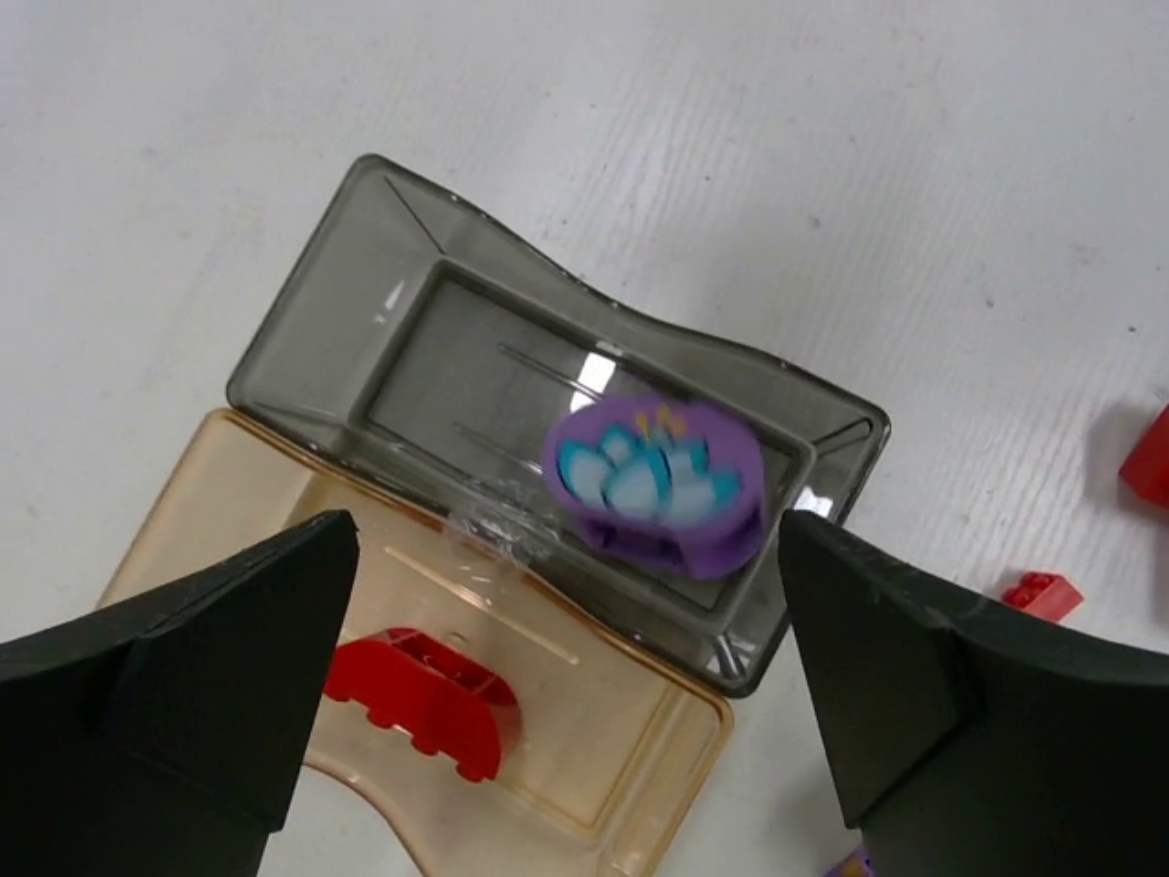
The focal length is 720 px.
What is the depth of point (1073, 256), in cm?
23.4
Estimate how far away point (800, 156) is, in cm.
24.8
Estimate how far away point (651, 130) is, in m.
0.254
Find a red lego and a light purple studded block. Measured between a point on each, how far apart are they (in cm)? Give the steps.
Red lego: pixel (1045, 594), depth ≈ 21.0 cm
Light purple studded block: pixel (654, 475), depth ≈ 19.7 cm
Offset in the image plane ≈ 12.3 cm
Depth offset = 21.0 - 19.7 = 1.3 cm
Distance = √(offset in the image plane² + depth offset²) = √(12.3² + 1.3²) = 12.4 cm
